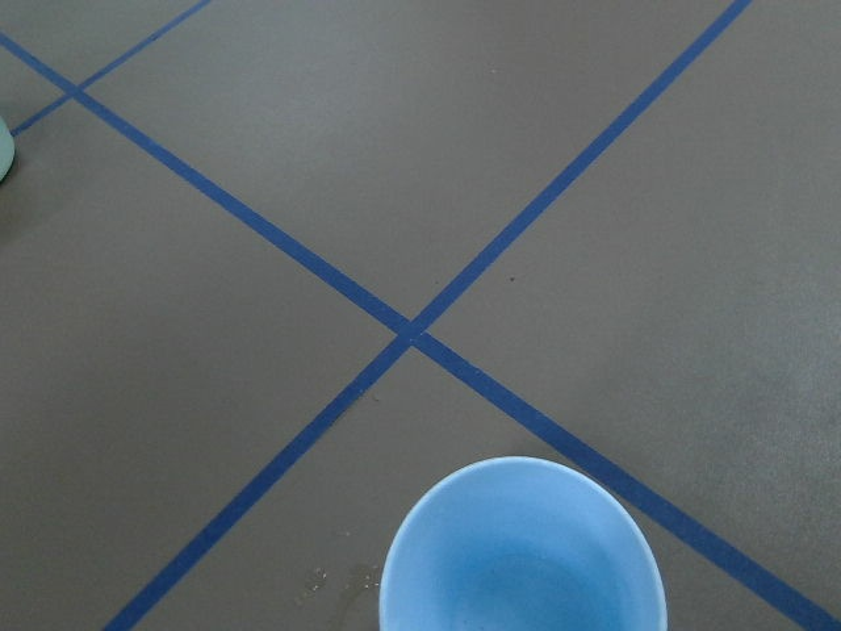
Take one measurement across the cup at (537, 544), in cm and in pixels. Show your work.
True size ≈ 7.4 cm
Edge pixels: (392, 544), (647, 544)
Size in the image = 647 - 392 = 255 px
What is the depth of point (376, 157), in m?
0.39
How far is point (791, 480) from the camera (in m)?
0.24
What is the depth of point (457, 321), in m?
0.31
